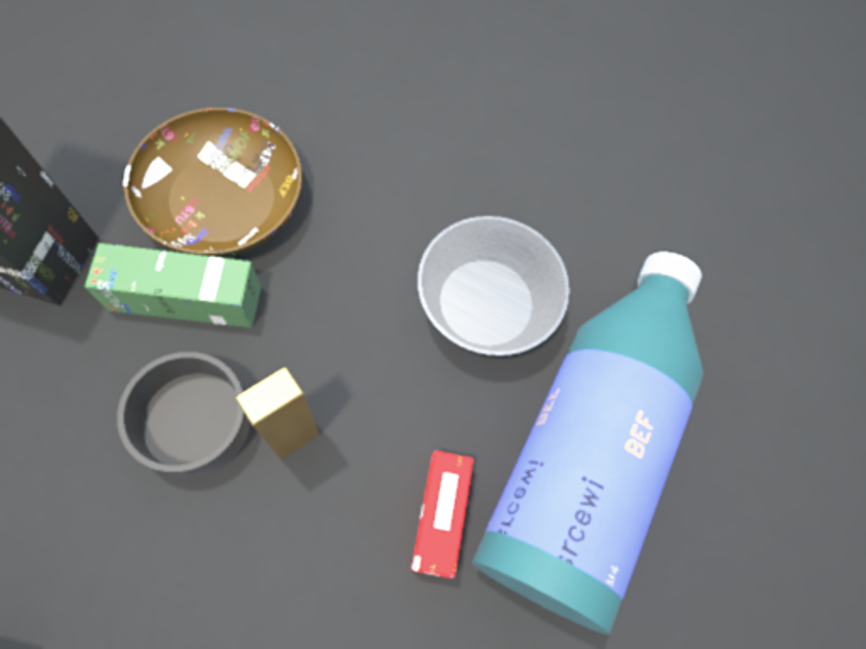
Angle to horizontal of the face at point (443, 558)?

Approx. 0 degrees

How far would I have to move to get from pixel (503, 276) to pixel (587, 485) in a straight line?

Approx. 0.140 meters

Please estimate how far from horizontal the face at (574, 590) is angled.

Approx. 9 degrees

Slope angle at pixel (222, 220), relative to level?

Approx. 0 degrees

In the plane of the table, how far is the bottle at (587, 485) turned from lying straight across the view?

Approx. 63 degrees

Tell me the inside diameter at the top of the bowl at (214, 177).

Approx. 0.093 meters

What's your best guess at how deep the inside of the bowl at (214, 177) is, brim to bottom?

Approx. 0.020 meters

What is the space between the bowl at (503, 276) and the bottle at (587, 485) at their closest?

Approx. 0.010 meters

